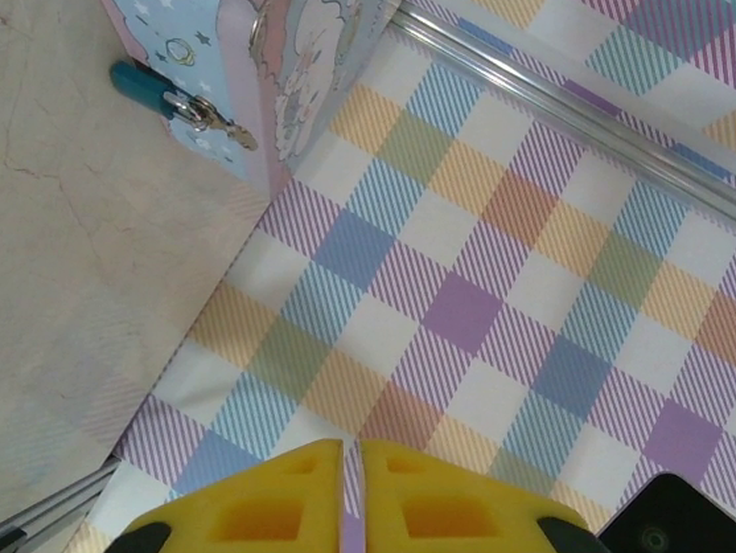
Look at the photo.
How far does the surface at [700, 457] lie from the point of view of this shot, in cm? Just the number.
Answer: 74.5
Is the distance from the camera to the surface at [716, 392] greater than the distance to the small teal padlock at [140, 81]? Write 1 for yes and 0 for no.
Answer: 1
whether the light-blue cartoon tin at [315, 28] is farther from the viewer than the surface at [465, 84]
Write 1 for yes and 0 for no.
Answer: 0
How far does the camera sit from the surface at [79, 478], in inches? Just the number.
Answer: 20.8
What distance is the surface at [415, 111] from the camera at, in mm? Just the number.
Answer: 774
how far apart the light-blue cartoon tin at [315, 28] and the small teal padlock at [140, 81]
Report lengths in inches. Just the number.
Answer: 3.3
